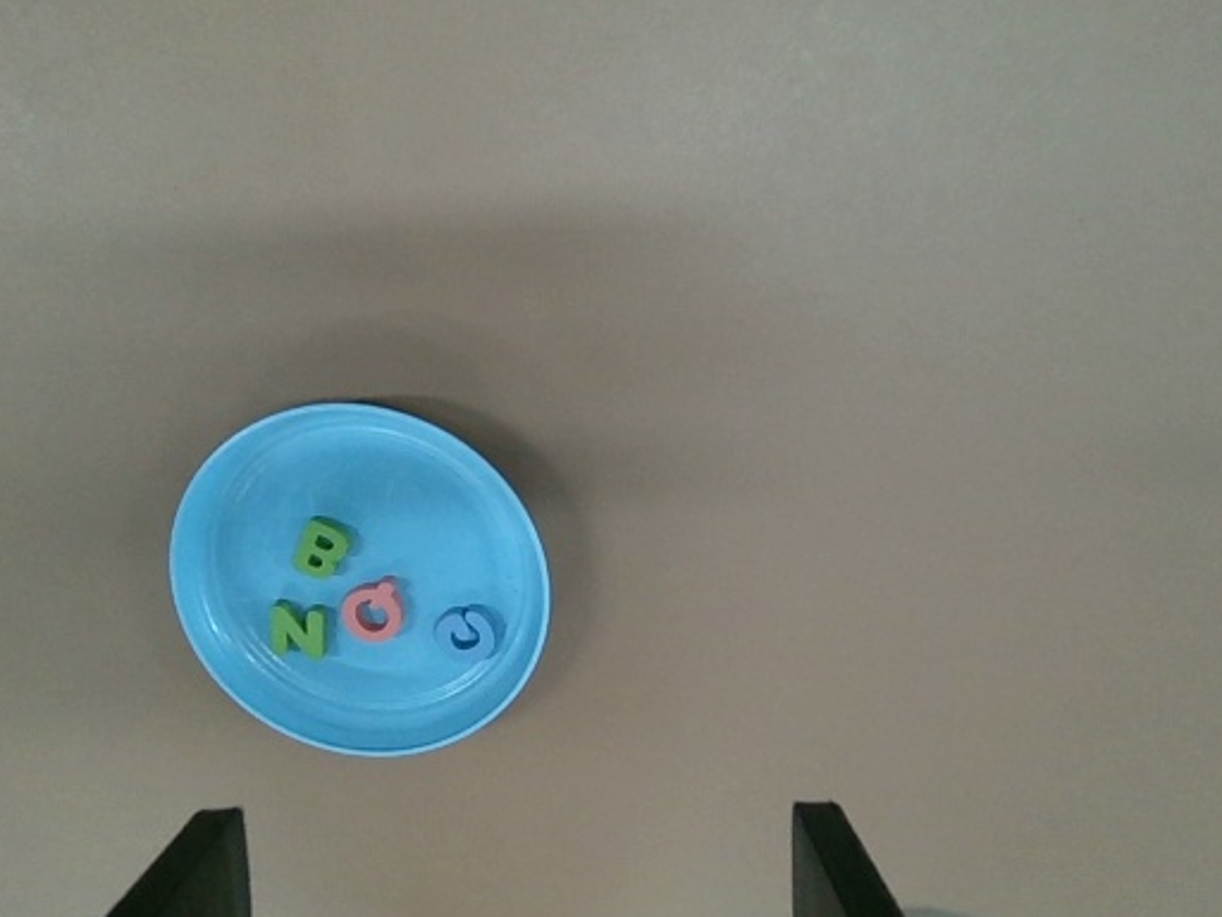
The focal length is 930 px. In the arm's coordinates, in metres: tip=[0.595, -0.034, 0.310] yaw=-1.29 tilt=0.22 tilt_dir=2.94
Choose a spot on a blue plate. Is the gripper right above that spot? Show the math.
Blue plate: pixel (361, 569)
Spot straight below the gripper: (616, 413)
Error right in the image ≈ -0.135 m
Error up in the image ≈ -0.085 m
Image right, in the arm's axes = (cos(yaw), sin(yaw)) = (cos(-1.29), sin(-1.29)) = (0.277, -0.961)
Image up, in the arm's axes = (-sin(yaw), cos(yaw)) = (0.961, 0.277)
Move = error right × image right + error up × image up = -0.135 × (0.277, -0.961) + (-0.085) × (0.961, 0.277) = (-0.119, 0.106) m
Target = tip + move = (0.595, -0.034) + (-0.119, 0.106) = (0.476, 0.072) m
Distance to move = √((-0.119)² + 0.106²) = 0.159 m
Lined up (within 0.02 m)? 0.159 ≥ 0.02, so no
